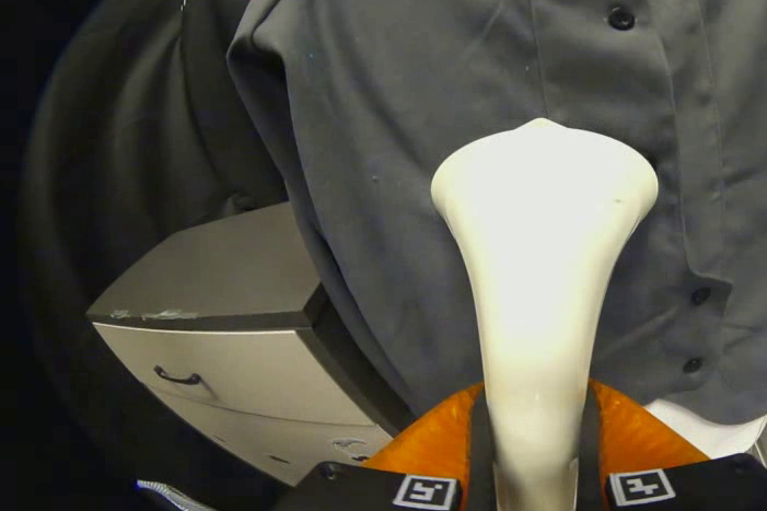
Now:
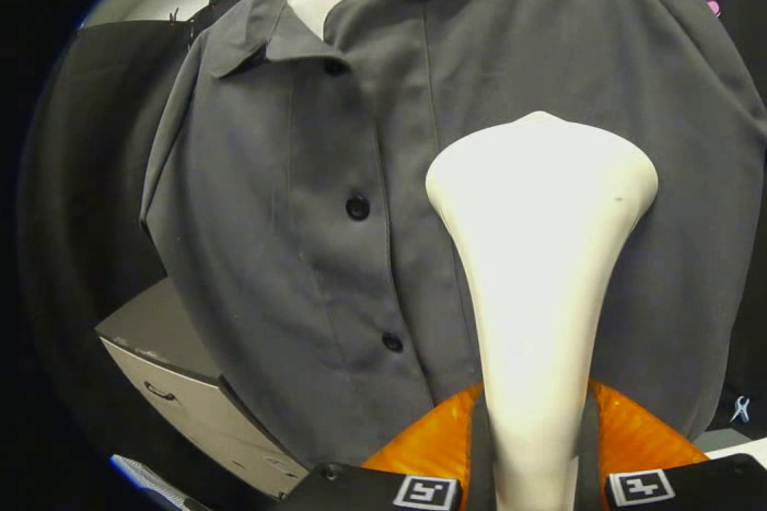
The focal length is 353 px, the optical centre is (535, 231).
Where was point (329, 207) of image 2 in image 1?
[587, 15]
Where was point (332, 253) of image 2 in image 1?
[592, 61]
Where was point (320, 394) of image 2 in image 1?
hidden
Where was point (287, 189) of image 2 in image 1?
out of view
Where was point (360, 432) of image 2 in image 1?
hidden
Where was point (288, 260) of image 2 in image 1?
[506, 77]
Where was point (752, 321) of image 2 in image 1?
out of view
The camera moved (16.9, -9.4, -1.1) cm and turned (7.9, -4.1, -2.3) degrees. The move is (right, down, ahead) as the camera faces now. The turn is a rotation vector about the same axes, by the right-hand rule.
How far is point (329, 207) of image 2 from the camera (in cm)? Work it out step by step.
Same point in image 1: (587, 15)
Lens distortion: too large to triangulate
Depth ≈ 18.1 cm
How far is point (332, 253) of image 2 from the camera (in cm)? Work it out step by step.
Same point in image 1: (592, 61)
Lens distortion: too large to triangulate
Depth ≈ 18.7 cm
